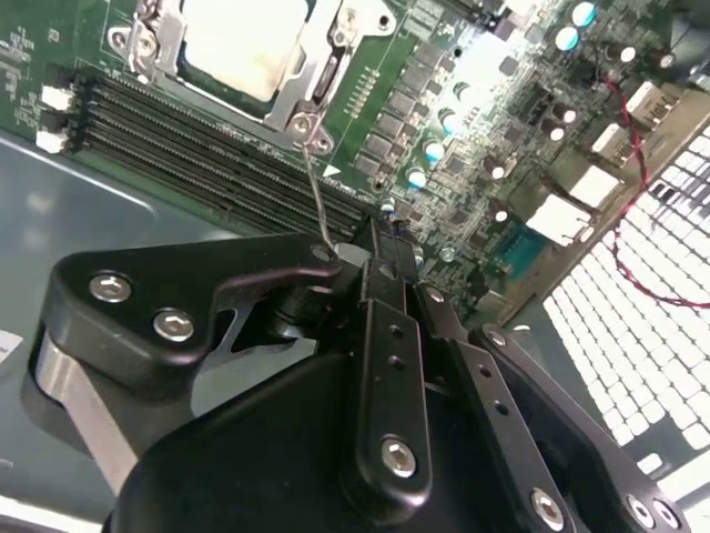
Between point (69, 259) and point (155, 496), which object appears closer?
point (155, 496)

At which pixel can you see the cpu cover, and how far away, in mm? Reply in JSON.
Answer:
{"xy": [324, 82], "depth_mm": 182}

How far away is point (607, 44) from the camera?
0.573 feet

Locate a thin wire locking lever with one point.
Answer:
(321, 208)

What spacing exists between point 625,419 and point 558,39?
0.139 meters

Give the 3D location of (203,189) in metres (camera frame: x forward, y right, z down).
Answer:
(0.213, -0.072, -0.036)

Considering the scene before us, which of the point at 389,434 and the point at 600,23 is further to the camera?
the point at 600,23

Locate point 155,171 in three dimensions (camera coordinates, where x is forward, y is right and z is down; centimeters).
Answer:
(20.9, -9.4, -4.4)

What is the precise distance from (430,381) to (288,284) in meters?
0.039

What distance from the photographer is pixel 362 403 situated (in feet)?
0.228

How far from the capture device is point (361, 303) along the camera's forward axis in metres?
0.101

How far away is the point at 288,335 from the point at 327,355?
2.4 cm

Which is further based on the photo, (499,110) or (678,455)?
(499,110)

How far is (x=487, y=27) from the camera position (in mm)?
161

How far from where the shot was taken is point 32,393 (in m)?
0.077

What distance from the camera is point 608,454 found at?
8.8cm

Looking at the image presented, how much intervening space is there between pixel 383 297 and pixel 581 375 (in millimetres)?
100

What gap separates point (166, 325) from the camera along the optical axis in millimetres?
69

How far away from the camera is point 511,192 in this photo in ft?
0.687

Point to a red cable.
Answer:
[640,156]
